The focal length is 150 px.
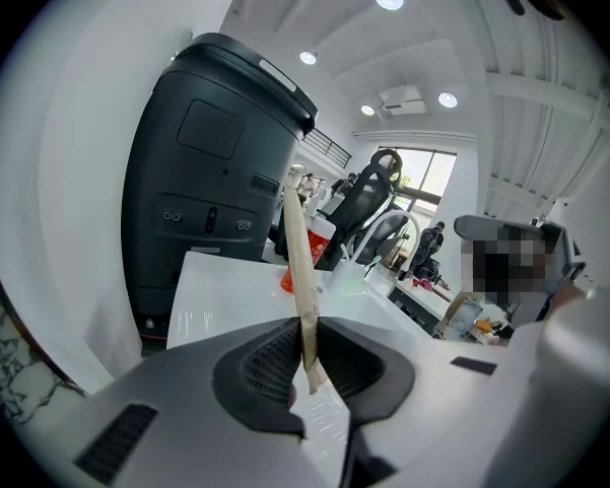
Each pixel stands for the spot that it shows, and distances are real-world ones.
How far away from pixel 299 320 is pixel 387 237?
1577 millimetres

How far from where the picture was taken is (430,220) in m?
3.811

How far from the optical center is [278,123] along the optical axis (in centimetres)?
42.0

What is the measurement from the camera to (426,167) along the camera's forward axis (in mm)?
4148

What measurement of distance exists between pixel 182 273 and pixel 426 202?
602.5cm

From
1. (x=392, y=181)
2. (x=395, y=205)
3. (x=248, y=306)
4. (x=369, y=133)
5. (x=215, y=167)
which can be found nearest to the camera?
(x=248, y=306)

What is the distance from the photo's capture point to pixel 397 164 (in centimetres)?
73.0

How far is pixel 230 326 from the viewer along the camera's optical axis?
0.802ft

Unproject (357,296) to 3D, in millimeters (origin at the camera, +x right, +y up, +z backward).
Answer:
(208, -210, -569)

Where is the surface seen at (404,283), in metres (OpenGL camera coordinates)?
(0.757, -0.302, -1.022)

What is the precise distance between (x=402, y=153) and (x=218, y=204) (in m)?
6.833

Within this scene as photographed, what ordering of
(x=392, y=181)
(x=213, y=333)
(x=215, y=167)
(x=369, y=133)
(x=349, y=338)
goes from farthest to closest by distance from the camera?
(x=369, y=133) → (x=392, y=181) → (x=215, y=167) → (x=213, y=333) → (x=349, y=338)

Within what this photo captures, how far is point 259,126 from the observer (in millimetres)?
386

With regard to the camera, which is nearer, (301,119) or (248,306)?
(248,306)

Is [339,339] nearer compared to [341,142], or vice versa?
[339,339]

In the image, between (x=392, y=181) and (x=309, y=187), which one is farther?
(x=309, y=187)

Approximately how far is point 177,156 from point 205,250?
0.296 m

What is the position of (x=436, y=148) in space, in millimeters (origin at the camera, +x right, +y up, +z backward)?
(4514, 3314, -3750)

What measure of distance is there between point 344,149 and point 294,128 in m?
6.975

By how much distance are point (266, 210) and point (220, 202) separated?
17.9 cm

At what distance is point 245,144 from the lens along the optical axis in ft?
1.279

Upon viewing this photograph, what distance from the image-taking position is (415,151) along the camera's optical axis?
14.490 feet

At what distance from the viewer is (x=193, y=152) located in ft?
1.022
